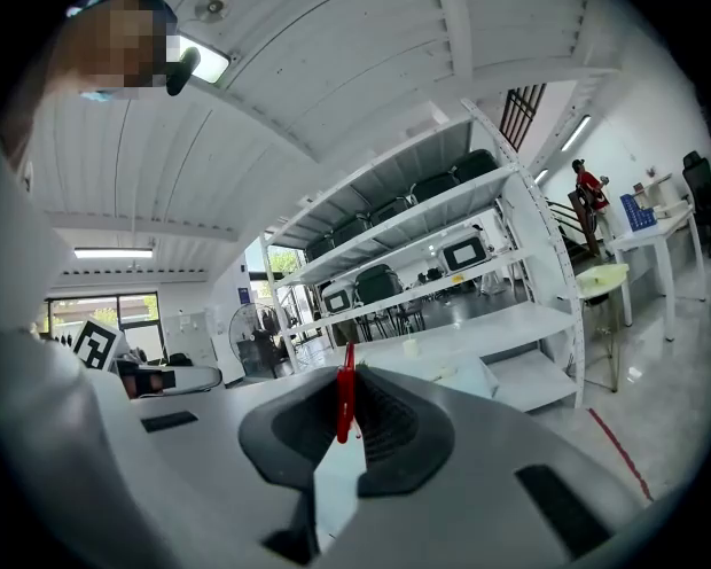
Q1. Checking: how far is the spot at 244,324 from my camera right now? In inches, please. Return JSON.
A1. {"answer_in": 156.8}

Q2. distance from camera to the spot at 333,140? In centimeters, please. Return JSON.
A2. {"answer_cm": 167.4}

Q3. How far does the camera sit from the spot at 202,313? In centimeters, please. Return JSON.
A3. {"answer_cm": 305.7}

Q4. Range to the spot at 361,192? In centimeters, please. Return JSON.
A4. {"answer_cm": 128.3}

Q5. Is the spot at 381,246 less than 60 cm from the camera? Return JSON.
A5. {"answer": false}

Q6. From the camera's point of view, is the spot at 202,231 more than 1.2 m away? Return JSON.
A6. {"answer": true}

